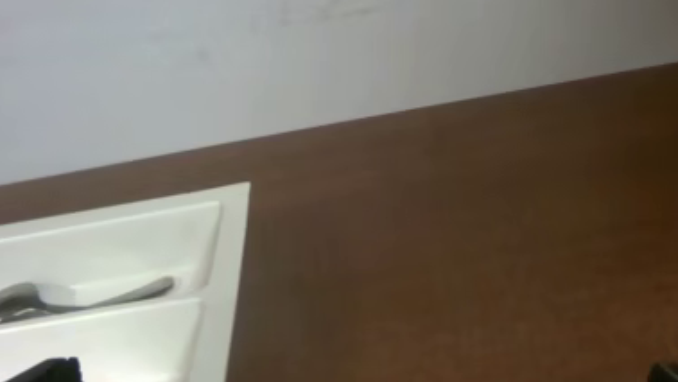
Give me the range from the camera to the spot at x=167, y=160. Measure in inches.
~24.1 in
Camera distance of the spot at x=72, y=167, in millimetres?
~621 mm
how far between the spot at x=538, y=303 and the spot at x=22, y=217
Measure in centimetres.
~46.5 cm
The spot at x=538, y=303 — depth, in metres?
~0.346 m
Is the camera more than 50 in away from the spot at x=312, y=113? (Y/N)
N
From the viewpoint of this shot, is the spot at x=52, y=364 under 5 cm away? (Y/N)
N
